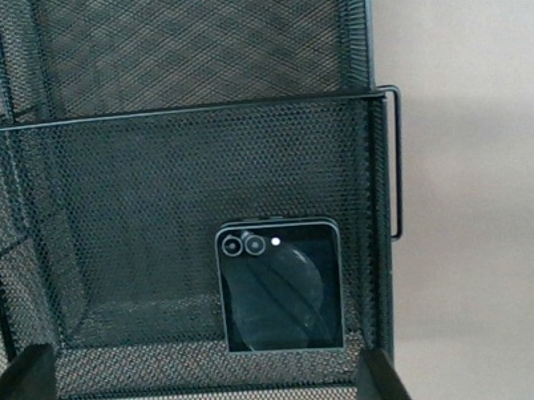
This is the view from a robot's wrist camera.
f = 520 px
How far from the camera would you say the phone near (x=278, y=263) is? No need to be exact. 298 millimeters
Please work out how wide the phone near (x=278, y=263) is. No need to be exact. 71 millimeters
